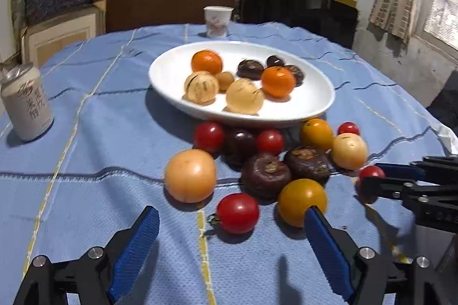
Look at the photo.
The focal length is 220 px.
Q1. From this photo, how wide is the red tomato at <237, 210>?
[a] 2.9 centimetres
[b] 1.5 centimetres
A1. a

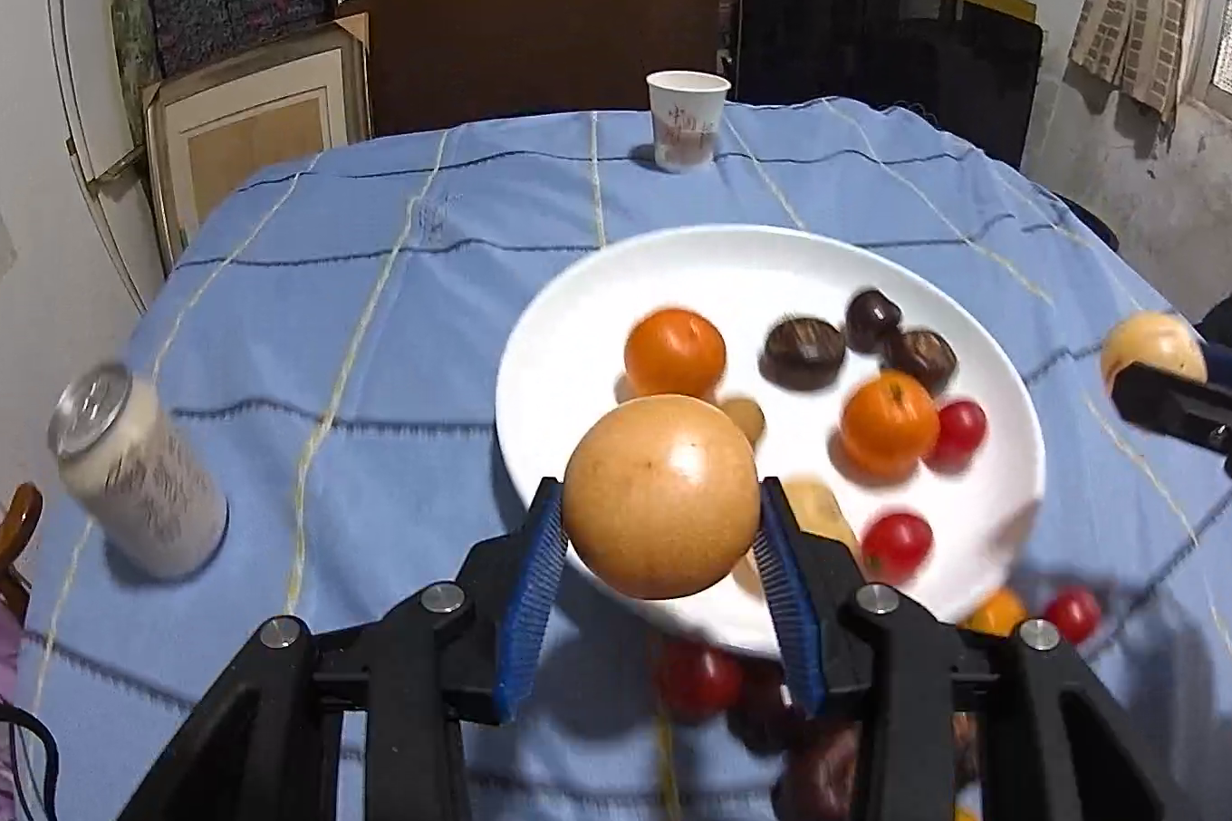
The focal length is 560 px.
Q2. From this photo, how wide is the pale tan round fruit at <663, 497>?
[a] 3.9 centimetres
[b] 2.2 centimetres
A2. a

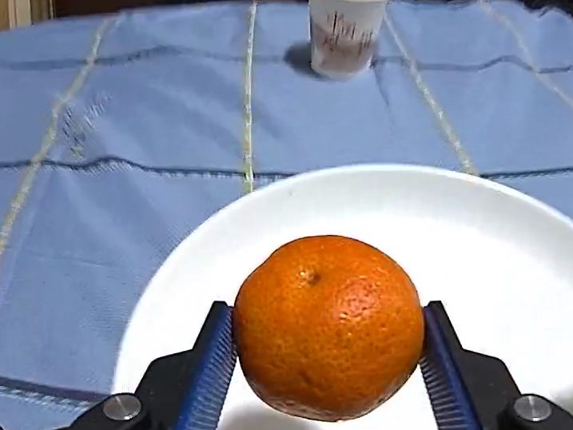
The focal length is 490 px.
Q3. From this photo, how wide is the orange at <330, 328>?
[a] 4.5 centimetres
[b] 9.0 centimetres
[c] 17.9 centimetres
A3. a

